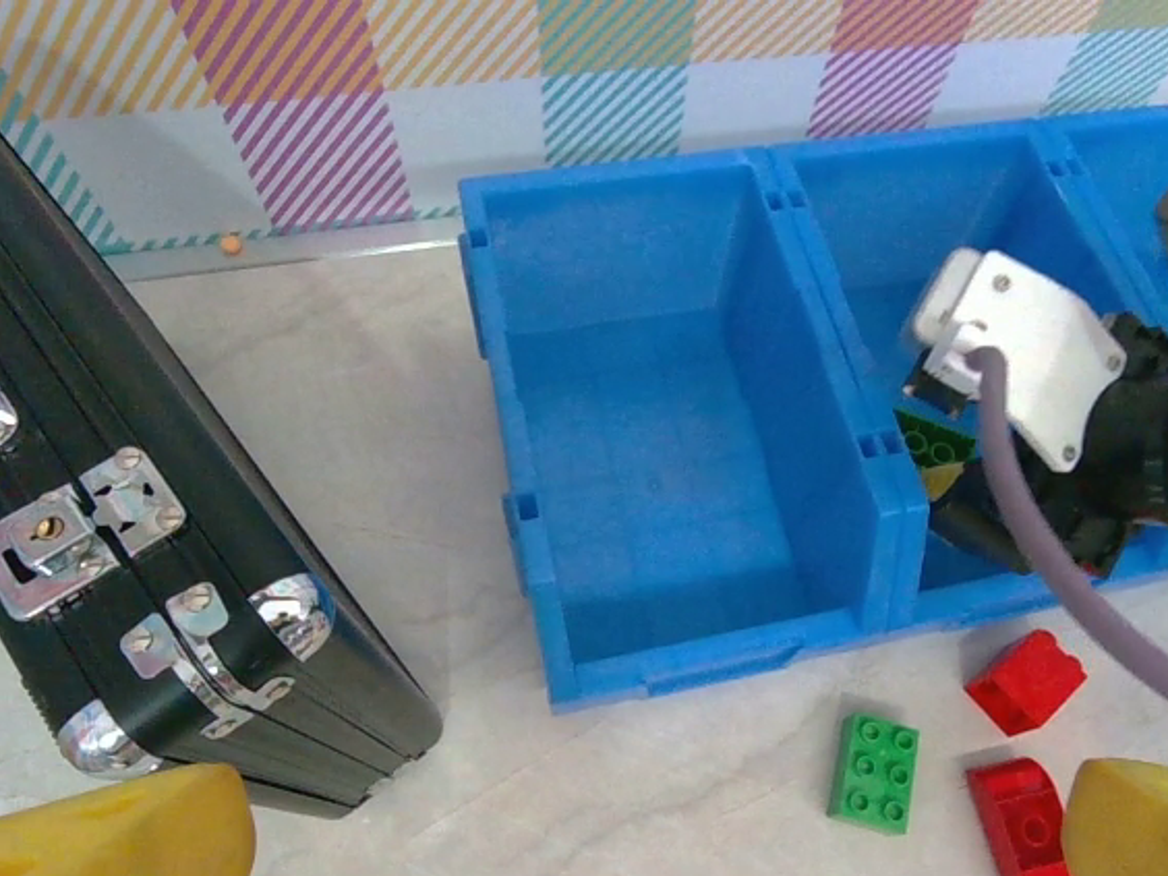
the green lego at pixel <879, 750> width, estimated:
3 centimeters
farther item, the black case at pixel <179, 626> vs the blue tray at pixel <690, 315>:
the blue tray
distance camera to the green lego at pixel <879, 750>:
38 centimeters
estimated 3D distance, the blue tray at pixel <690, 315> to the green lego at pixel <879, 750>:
26 centimeters
